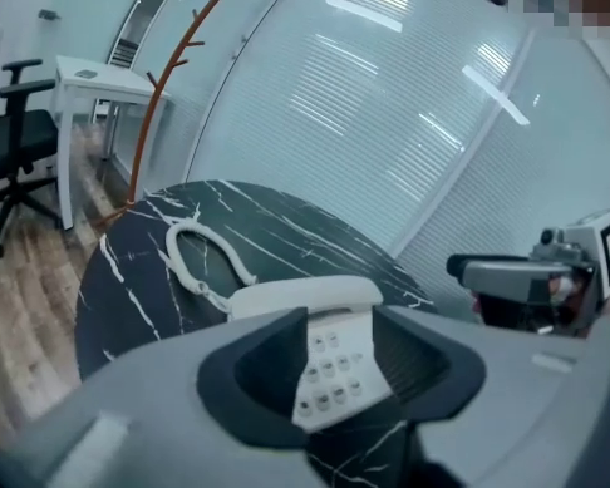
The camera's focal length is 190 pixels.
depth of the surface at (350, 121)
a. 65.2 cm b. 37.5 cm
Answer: a
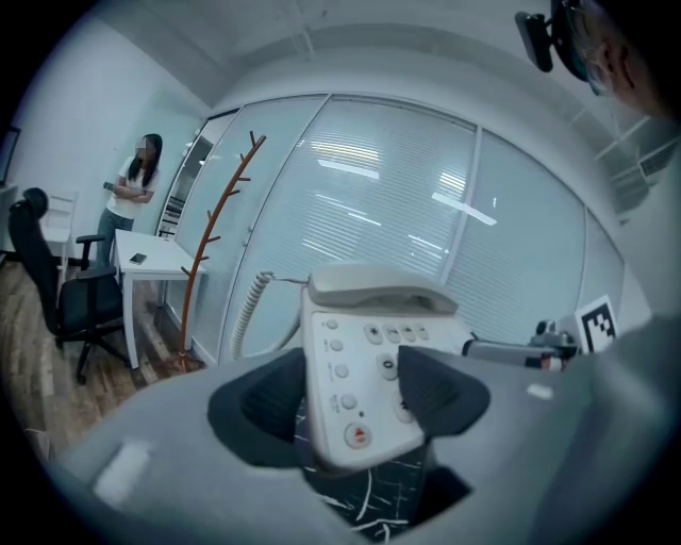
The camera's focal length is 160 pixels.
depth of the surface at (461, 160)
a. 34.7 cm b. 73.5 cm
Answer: b
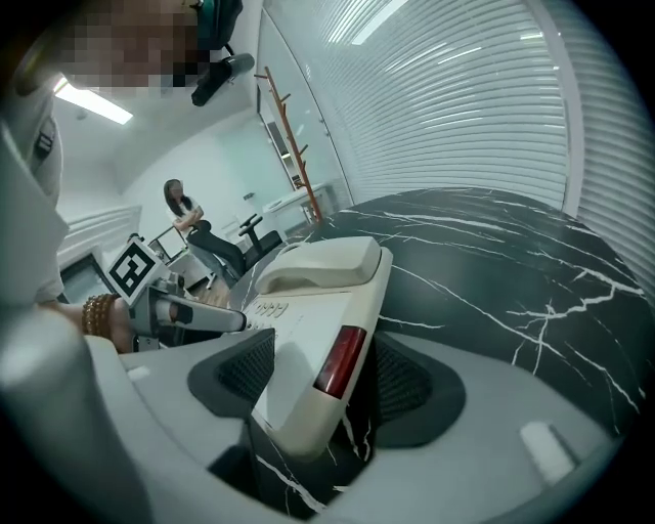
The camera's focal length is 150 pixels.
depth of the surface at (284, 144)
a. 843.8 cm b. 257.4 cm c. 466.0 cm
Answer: b
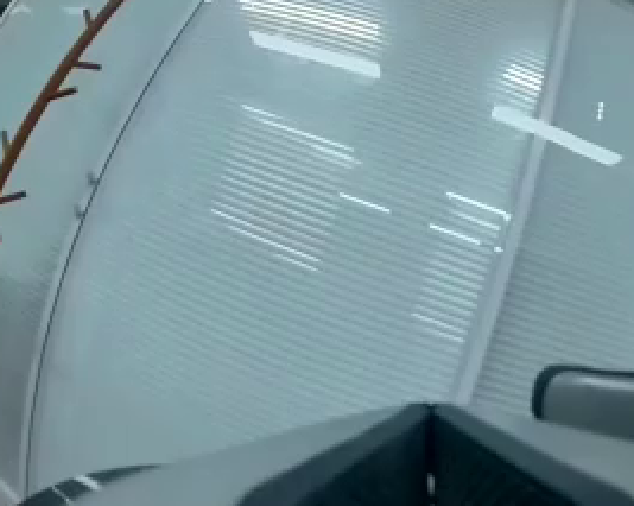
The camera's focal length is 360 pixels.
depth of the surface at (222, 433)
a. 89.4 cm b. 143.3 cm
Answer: a
